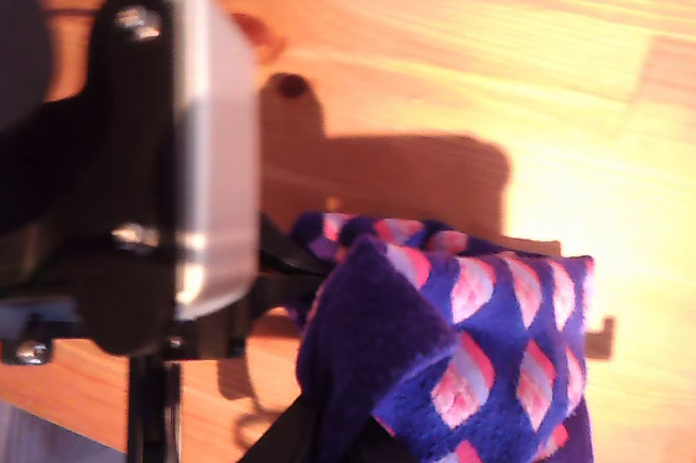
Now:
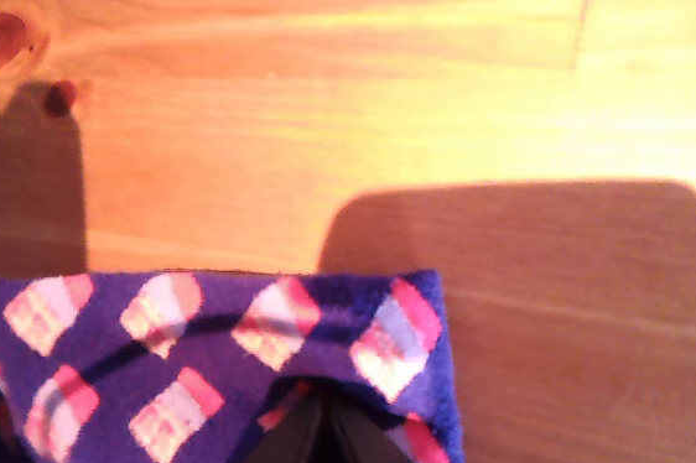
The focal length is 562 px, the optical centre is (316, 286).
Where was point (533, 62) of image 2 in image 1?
[597, 130]
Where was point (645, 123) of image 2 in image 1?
[643, 171]
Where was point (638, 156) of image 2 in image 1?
[637, 186]
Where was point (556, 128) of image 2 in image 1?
[602, 165]
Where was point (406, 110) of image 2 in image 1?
[527, 141]
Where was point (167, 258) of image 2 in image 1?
[365, 199]
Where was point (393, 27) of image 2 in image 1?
[527, 94]
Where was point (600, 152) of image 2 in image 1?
[620, 181]
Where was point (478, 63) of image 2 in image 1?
[569, 124]
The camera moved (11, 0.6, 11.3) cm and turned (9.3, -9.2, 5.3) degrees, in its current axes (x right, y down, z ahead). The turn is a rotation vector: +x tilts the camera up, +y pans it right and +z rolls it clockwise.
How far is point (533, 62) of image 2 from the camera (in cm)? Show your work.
Same point in image 1: (597, 130)
Lens distortion: small
Corrected for the turn = (597, 130) rotated by (-9.3, 9.2, -5.3) degrees = (694, 184)
Disparity in x = 694 - 533 = 161 px
Pixels from centre = 694 - 316 = 378 px
Depth = (focal length × move right - pixels from centre × move ahead) / disparity = (562 × 11 - 378 × 11.3) / 161 = (6182 - 4271.4) / 161 = 1910.6 / 161 = 11.9 cm
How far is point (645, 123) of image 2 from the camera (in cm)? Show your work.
Same point in image 1: (643, 171)
Lens distortion: small
Corrected for the turn = (643, 171) rotated by (-9.3, 9.2, -5.3) degrees = (757, 220)
Disparity in x = 757 - 645 = 112 px
Pixels from centre = 757 - 316 = 441 px
Depth = (focal length × move right - pixels from centre × move ahead) / disparity = (562 × 11 - 441 × 11.3) / 112 = (6182 - 4983.3) / 112 = 1198.7 / 112 = 10.7 cm
